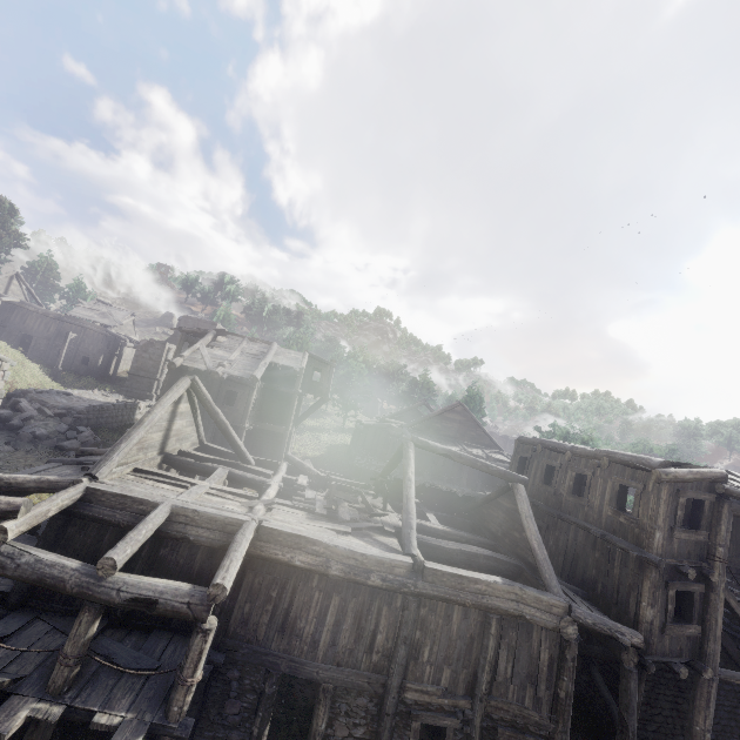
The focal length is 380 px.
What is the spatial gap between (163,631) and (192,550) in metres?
1.98

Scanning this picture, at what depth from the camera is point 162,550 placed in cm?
981

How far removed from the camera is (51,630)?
882 centimetres

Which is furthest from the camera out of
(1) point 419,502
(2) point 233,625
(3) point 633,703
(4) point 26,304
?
(4) point 26,304

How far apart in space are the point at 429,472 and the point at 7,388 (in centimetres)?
3037

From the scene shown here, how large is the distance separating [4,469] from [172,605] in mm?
16704

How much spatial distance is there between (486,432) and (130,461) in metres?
25.1

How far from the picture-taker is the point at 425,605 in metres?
10.4

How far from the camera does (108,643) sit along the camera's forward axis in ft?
28.9

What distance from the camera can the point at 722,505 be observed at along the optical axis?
1208 centimetres

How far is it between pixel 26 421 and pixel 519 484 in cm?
2650

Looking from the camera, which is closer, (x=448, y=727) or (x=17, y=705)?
(x=17, y=705)

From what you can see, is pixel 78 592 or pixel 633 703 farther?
pixel 633 703

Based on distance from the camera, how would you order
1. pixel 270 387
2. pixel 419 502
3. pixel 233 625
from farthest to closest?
1. pixel 270 387
2. pixel 419 502
3. pixel 233 625

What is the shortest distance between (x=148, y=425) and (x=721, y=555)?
1878cm

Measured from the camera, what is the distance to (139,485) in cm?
1113

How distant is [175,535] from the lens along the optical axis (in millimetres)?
9812

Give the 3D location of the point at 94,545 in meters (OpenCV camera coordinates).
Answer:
(-7.07, 4.52, 9.69)

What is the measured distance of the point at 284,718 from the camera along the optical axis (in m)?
11.1

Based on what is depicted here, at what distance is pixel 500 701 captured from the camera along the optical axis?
33.6 feet

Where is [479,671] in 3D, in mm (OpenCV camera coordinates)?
(2989, 8205, 10249)

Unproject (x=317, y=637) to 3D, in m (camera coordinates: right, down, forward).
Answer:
(-1.38, 7.08, 9.98)

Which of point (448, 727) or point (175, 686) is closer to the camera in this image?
point (175, 686)
